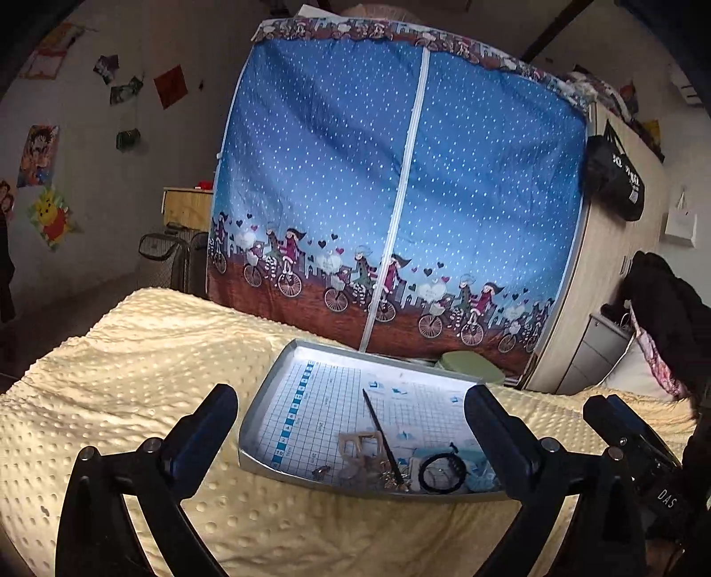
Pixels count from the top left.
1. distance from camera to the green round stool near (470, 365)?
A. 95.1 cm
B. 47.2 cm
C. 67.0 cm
A
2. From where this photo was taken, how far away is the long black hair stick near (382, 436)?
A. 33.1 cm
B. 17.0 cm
A
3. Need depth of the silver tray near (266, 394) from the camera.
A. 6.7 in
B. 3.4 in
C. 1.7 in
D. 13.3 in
D
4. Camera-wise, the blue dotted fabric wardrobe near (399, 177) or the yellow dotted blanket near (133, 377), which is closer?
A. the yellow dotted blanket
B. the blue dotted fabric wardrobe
A
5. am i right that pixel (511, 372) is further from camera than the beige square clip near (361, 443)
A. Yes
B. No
A
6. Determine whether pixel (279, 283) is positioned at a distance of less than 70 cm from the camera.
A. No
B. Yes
A
